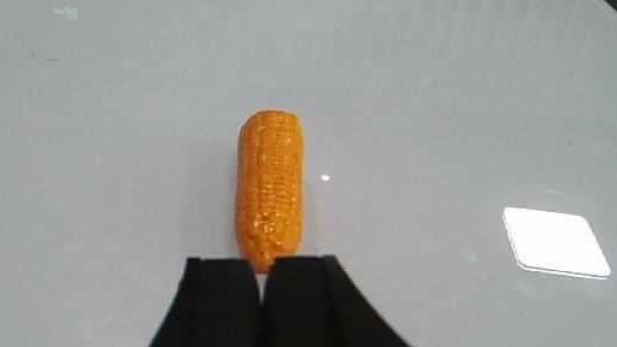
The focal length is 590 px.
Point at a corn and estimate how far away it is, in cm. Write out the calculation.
Pixel: (271, 146)
Edges: (238, 192), (301, 192)
Size in pixels = 301 − 238 = 63 px
Actual size ≈ 3.8 cm
Distance from the camera = focal length × actual size / size in pixels = 590 × 3.8 / 63 = 35.6 cm
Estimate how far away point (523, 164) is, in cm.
44.7
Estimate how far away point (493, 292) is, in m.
0.336
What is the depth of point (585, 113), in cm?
51.8
